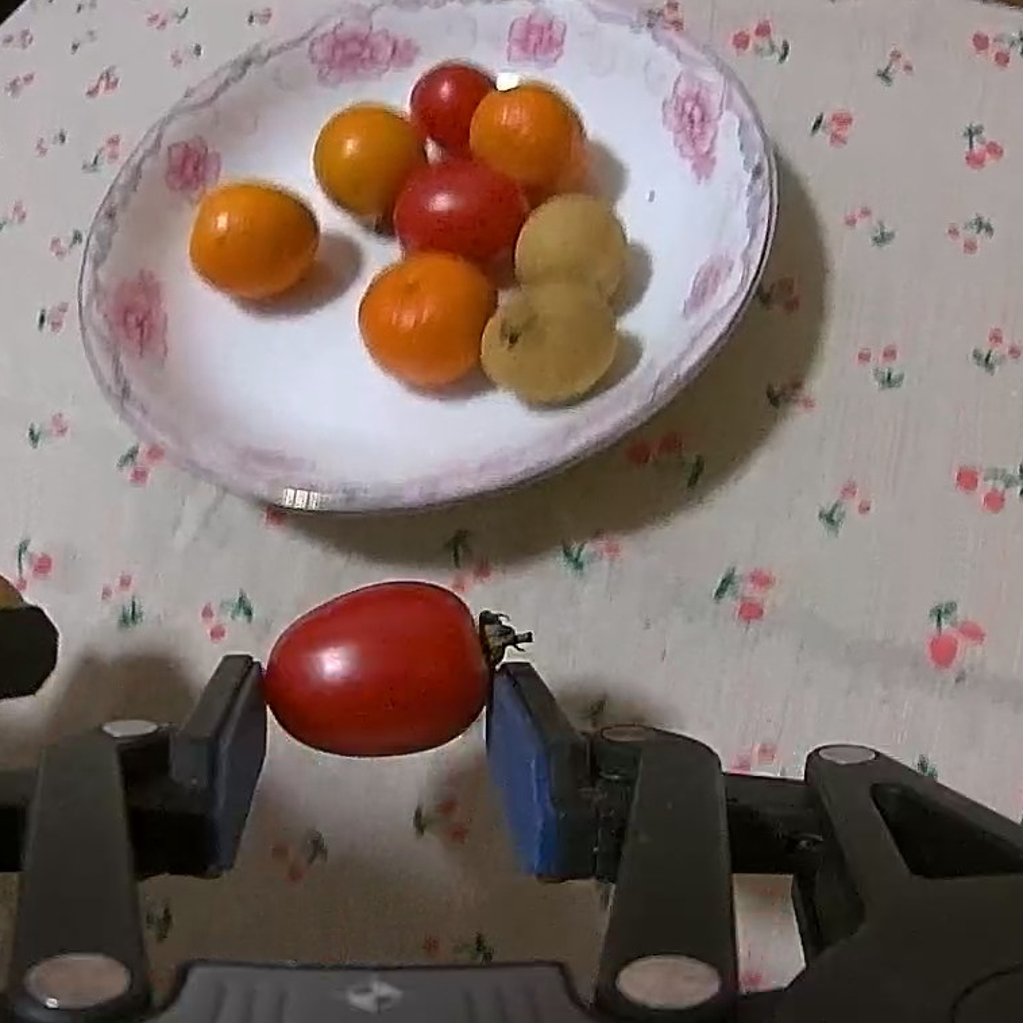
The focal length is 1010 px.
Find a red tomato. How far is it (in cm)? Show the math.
Pixel: (463, 209)
Edge pixels: (397, 199), (525, 219)
Span in the image = √((525 − 397)² + (219 − 199)²) = 130 px
True span ≈ 3.4 cm
Distance from the camera = focal length × true span ÷ span in the image = 1010 × 3.4 ÷ 130 = 26.4 cm
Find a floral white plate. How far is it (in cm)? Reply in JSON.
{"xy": [275, 405], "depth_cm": 26.1}
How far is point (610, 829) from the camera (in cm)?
9.5
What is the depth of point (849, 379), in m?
0.228
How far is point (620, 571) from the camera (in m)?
0.220
